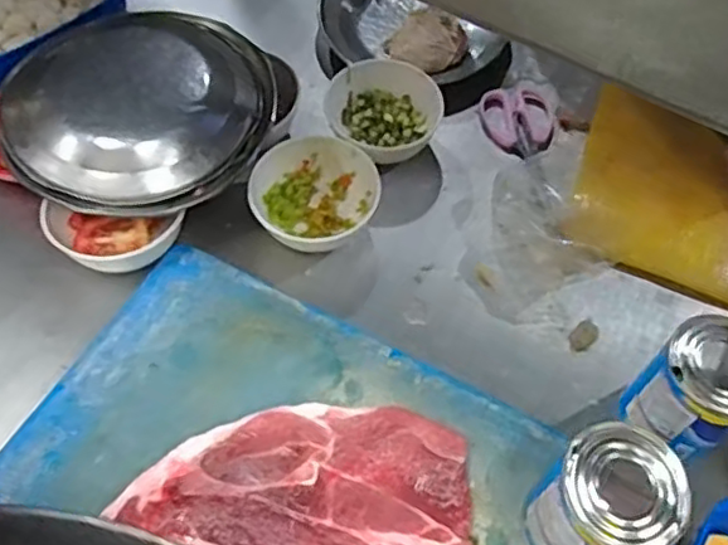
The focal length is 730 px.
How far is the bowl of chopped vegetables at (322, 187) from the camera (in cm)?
64.7
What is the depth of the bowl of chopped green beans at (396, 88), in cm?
70.0
